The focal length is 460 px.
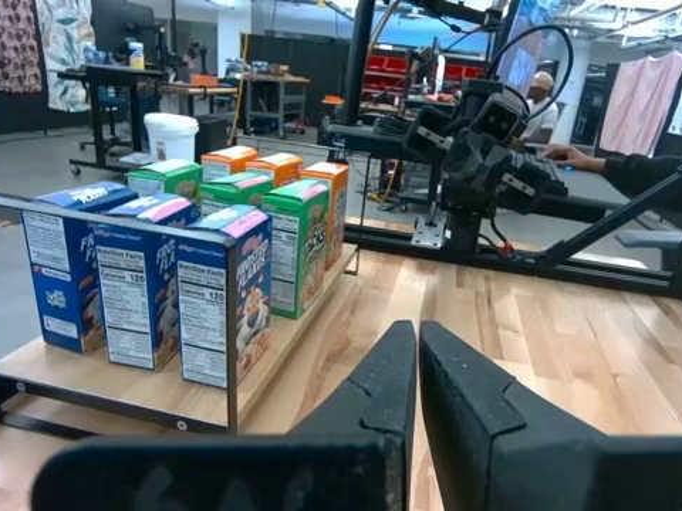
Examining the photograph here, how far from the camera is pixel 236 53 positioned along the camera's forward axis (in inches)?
206.99

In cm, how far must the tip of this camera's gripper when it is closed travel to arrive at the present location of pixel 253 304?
26.9

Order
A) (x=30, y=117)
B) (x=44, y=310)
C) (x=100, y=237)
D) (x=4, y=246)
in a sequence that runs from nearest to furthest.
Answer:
(x=100, y=237)
(x=44, y=310)
(x=4, y=246)
(x=30, y=117)

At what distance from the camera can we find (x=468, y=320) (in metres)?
0.58

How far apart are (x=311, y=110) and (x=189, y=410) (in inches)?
218.34

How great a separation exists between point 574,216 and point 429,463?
0.93 meters

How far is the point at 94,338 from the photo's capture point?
1.252 feet

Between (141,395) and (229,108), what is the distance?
544.2cm

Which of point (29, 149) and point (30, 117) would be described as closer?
point (29, 149)

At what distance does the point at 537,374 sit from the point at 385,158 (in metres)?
0.83

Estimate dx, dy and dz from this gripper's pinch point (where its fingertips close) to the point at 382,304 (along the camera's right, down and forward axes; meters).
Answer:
(0.038, 0.045, 0.500)

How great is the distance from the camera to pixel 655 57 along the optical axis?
192.48 inches

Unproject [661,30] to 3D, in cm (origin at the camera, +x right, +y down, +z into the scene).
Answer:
(311.4, -219.4, 422.7)

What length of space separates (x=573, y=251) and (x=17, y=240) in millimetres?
3196

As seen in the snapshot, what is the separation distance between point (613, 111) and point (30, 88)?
6831 millimetres

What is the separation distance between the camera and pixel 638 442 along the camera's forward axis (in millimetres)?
34

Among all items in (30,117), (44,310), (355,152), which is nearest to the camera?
(44,310)

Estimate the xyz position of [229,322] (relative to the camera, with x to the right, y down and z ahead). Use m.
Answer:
(-0.072, 0.044, 0.306)

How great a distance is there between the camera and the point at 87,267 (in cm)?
36.0

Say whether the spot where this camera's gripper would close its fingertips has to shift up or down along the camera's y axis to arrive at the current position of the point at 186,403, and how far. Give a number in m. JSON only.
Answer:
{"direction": "down", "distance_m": 0.086}

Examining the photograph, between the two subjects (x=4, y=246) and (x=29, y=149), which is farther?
(x=29, y=149)

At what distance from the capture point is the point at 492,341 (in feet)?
1.76

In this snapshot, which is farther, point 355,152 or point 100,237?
point 355,152

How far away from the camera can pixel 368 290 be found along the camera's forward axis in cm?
64.3

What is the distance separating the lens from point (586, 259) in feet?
2.58

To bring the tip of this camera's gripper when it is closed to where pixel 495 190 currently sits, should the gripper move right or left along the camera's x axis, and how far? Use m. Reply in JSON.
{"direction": "right", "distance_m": 0.185}

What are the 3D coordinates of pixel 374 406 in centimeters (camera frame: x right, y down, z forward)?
(0.5, 2.1, 6.5)
